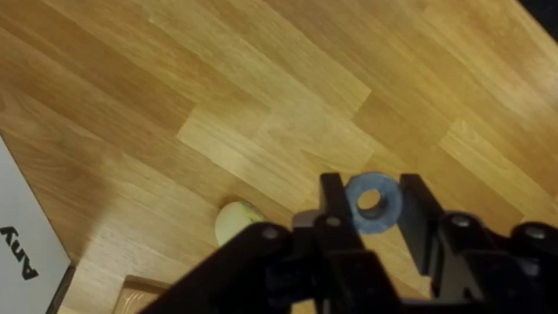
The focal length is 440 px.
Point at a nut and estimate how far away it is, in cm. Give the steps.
Location: (392, 204)
Edges: (368, 172), (382, 233)
Size in pixels = √((382 - 368)² + (233 - 172)²) = 63 px
Actual size ≈ 2.4 cm
Distance = focal length × actual size / size in pixels = 440 × 2.4 / 63 = 16.8 cm
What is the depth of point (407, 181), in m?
0.16
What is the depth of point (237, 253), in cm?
11.0
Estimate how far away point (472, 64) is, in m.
0.34
